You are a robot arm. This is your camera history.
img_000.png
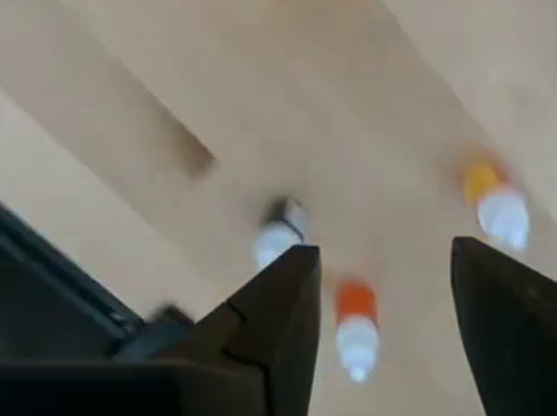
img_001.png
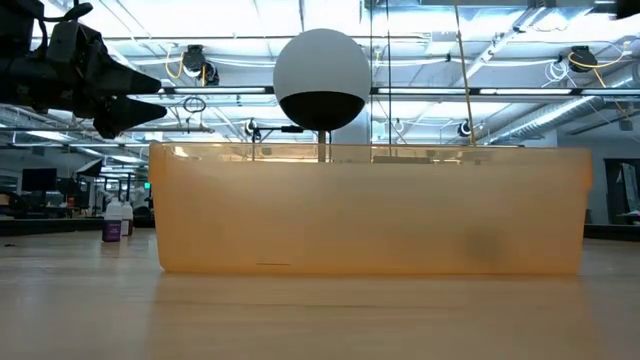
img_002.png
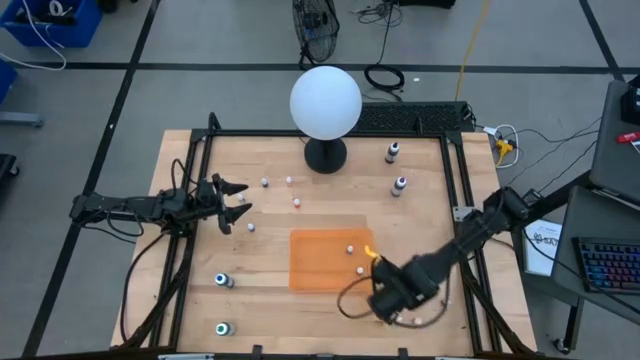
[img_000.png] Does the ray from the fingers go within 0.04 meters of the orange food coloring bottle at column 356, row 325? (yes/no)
no
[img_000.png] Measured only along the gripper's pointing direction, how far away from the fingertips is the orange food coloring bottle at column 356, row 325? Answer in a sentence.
The approach depth from the fingertips to the orange food coloring bottle at column 356, row 325 is about 0.092 meters.
